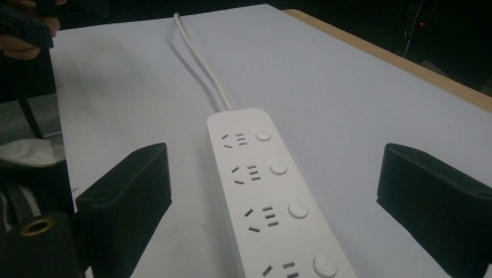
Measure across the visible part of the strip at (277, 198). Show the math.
Physical span: about 6.7 cm
Edge pixels: (232, 224), (305, 184)
Span in pixels = sqrt((305 - 232)^2 + (224 - 184)^2) = 83 px
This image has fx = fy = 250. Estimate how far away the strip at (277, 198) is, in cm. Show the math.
Depth = focal length * physical span / span in pixels = 250 * 6.7 / 83 = 20.2 cm
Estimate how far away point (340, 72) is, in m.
0.411
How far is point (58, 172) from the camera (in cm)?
29.5
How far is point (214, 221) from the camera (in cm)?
21.3
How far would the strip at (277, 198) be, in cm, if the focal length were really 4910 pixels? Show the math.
Depth = focal length * physical span / span in pixels = 4910 * 6.7 / 83 = 396.3 cm
